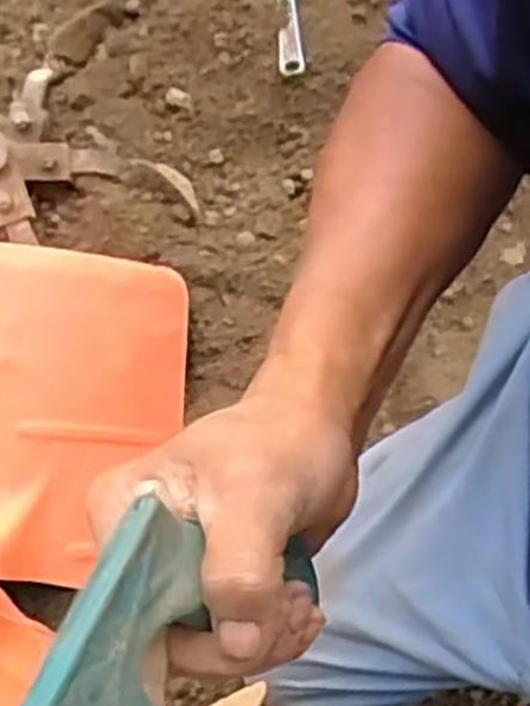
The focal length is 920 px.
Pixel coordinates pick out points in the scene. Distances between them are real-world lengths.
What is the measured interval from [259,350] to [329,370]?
502mm

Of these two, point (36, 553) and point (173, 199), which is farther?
point (173, 199)

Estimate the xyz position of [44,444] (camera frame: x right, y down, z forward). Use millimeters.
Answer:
(-183, 79, 787)

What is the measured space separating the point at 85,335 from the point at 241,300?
0.147m

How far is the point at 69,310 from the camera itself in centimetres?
82.0

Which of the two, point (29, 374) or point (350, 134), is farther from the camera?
point (29, 374)

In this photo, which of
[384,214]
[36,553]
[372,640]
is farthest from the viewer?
[36,553]

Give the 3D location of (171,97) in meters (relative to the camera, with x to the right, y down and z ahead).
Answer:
(-0.088, -0.245, 0.958)

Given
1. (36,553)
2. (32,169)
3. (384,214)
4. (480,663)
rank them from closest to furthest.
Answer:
(384,214) < (480,663) < (36,553) < (32,169)

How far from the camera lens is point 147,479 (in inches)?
12.29

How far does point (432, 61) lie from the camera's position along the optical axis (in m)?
0.449

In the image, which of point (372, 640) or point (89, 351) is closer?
point (372, 640)

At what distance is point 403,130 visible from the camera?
0.441 m

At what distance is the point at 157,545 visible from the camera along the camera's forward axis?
0.280 m

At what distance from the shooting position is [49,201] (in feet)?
3.185

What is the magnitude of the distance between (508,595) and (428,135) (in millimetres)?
306

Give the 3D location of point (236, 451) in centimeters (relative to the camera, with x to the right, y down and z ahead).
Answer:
(-0.9, 3.3, 30.3)

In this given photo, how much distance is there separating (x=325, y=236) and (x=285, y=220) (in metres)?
0.502

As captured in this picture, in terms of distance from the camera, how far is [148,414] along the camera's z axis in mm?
827

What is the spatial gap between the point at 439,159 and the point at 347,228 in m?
0.059

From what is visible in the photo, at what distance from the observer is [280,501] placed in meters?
0.288

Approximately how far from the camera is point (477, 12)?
41.7 cm

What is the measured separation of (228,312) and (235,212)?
0.392 feet
